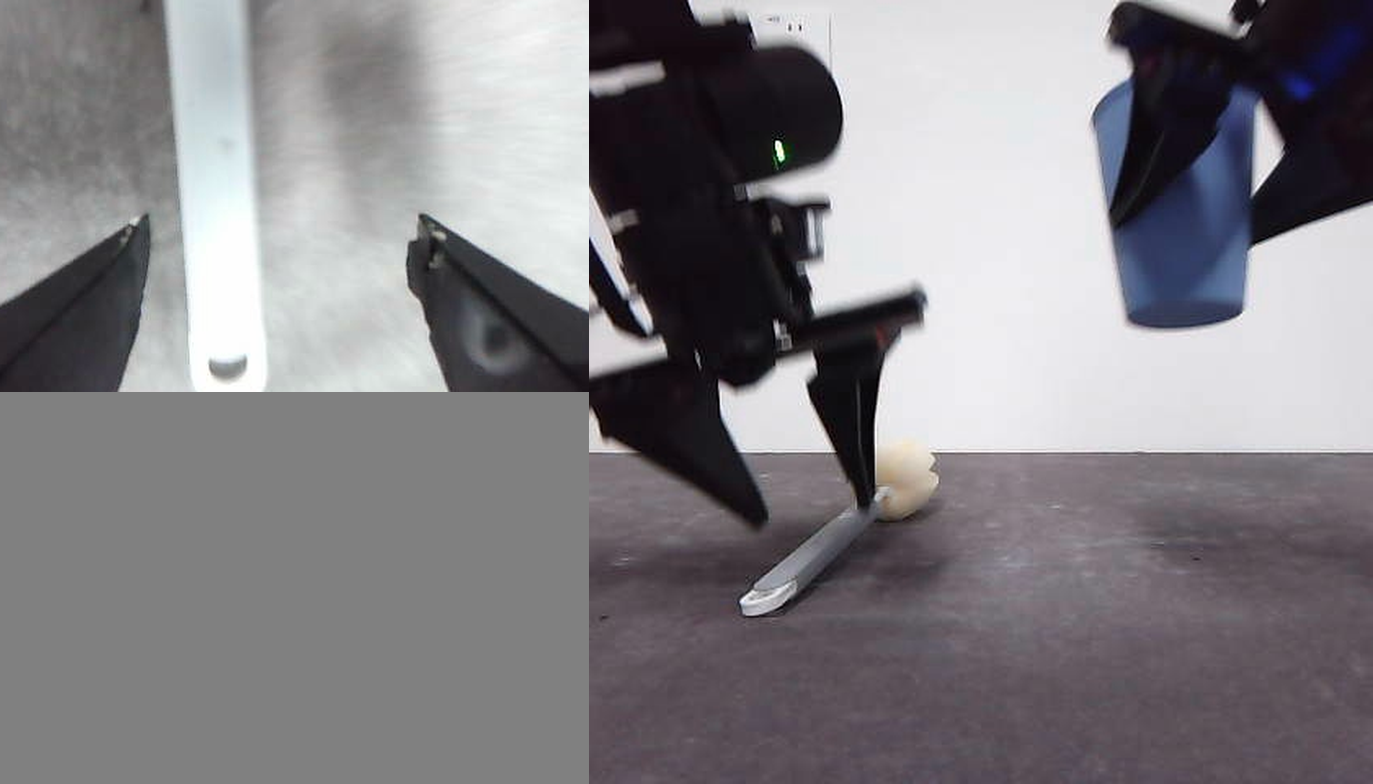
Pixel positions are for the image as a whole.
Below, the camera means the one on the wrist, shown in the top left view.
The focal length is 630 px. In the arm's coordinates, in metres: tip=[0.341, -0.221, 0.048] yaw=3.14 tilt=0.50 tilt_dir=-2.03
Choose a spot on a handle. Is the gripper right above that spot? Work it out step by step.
Handle: pixel (210, 126)
Spot straight below the gripper: (258, 226)
Error right in the image ≈ -0.013 m
Error up in the image ≈ 0.025 m
Image right, in the arm's axes = (cos(yaw), sin(yaw)) = (cos(3.14), sin(3.14)) = (-1.000, 0.002)
Image up, in the arm's axes = (-sin(yaw), cos(yaw)) = (-0.002, -1.000)
Move = error right * image right + error up * image up = -0.013 * (-1.000, 0.002) + 0.025 * (-0.002, -1.000) = (0.013, -0.025) m
Target = tip + move = (0.341, -0.221) + (0.013, -0.025) = (0.354, -0.246) m
Distance to move = sqrt(0.013^2 + (-0.025)^2) = 0.028 m
Lined up (within 0.02 m)? 0.028 >= 0.02, so no
